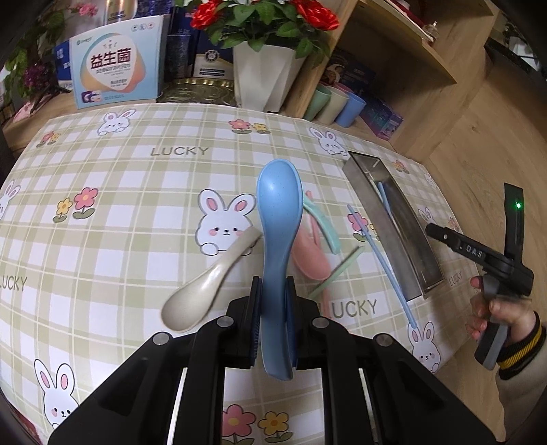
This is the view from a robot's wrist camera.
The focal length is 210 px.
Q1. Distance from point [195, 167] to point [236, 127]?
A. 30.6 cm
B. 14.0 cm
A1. B

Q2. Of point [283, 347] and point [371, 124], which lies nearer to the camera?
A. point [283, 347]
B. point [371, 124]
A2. A

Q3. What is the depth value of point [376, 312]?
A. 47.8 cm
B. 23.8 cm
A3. B

